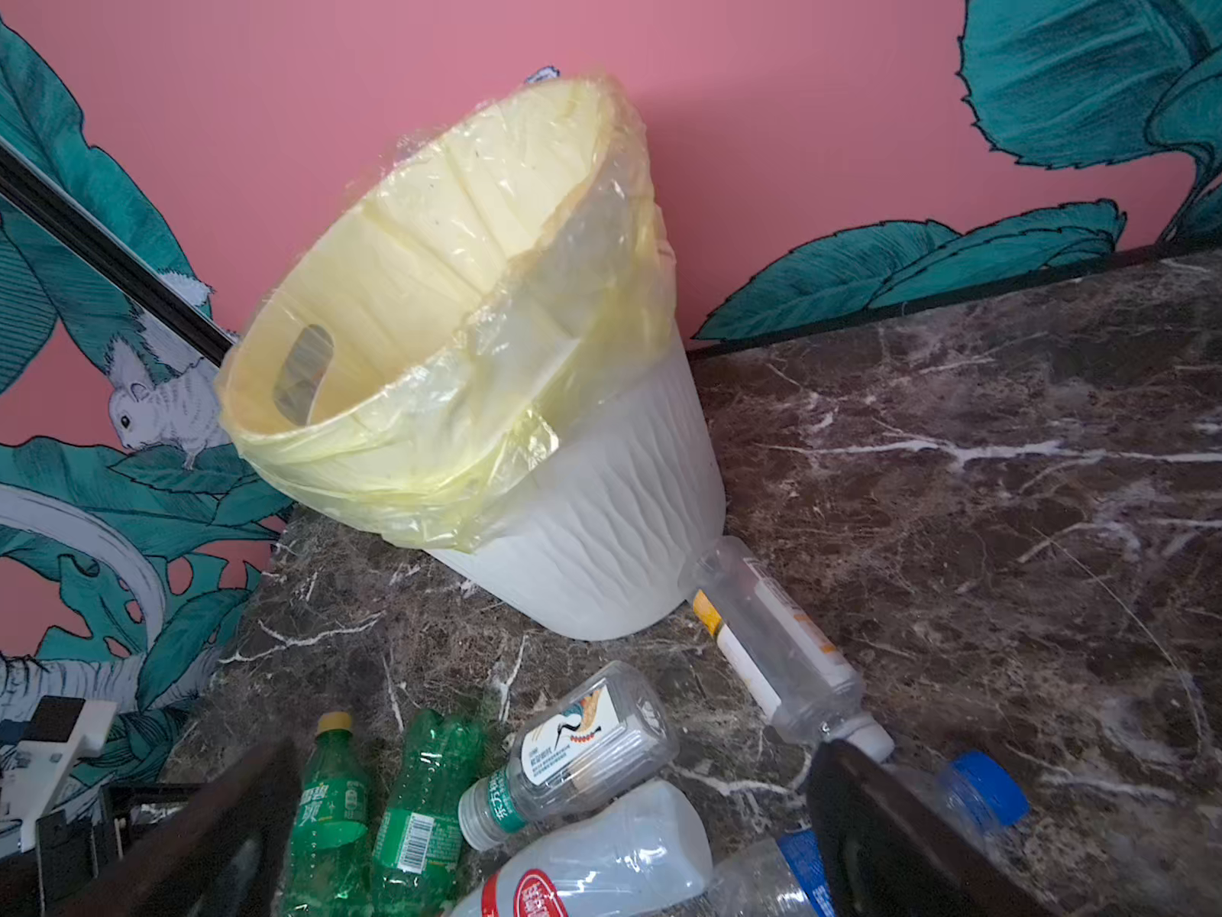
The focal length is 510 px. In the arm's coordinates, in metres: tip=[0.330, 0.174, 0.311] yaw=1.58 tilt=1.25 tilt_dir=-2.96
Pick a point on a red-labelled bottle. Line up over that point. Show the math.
Red-labelled bottle: at (599, 866)
Spot straight below the gripper: (778, 895)
Gap right in the picture: about -0.095 m
Gap up in the picture: about 0.018 m
Picture right, in the arm's axes = (cos(yaw), sin(yaw)) = (cos(1.58), sin(1.58)) = (-0.009, 1.000)
Picture up, in the arm's axes = (-sin(yaw), cos(yaw)) = (-1.000, -0.009)
Move = gap right * picture right + gap up * picture up = -0.095 * (-0.009, 1.000) + 0.018 * (-1.000, -0.009) = (-0.017, -0.095) m
Target = tip + move = (0.330, 0.174) + (-0.017, -0.095) = (0.313, 0.079) m
Length of the move = sqrt((-0.017)^2 + (-0.095)^2) = 0.097 m
Lined up before the move (within 0.02 m)? 0.097 >= 0.02, so no
